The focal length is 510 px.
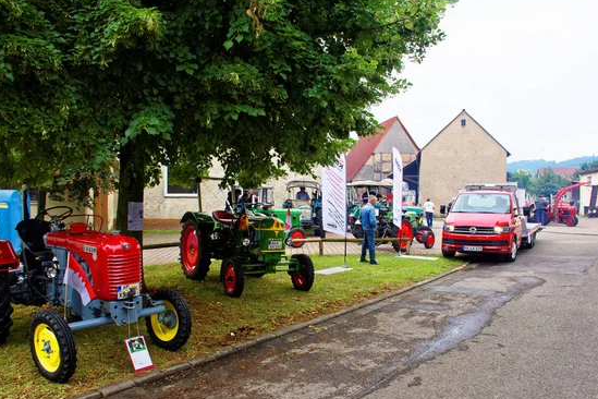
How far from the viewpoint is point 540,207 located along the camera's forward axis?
1166 inches

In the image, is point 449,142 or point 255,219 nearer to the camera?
point 255,219

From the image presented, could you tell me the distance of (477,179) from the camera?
46.3 metres

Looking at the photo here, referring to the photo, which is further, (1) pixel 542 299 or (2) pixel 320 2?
(1) pixel 542 299

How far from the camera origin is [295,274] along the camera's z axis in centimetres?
872

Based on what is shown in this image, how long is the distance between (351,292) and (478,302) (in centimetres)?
209

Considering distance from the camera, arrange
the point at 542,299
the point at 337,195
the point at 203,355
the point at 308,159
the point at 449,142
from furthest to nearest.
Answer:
1. the point at 449,142
2. the point at 337,195
3. the point at 542,299
4. the point at 308,159
5. the point at 203,355

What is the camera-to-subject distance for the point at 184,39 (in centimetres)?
533

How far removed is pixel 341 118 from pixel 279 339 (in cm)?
271

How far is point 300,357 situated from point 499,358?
211 cm

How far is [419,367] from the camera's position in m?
5.04

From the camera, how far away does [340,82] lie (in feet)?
17.3

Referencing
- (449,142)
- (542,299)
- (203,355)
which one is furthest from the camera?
(449,142)

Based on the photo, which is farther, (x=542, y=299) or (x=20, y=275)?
(x=542, y=299)

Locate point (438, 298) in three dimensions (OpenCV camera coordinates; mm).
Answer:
(2371, 1676, 8583)

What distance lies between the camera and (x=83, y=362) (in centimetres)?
496

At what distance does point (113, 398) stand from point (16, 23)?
329 centimetres

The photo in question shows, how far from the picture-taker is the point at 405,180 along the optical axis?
158ft

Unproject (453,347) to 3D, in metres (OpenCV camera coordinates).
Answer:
(1.76, 1.68, 5.73)

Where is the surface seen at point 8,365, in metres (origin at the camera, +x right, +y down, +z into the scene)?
(-2.76, 1.58, 4.84)

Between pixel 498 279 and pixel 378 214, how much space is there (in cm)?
621

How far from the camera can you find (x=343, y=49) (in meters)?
6.32

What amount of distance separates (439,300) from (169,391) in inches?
207
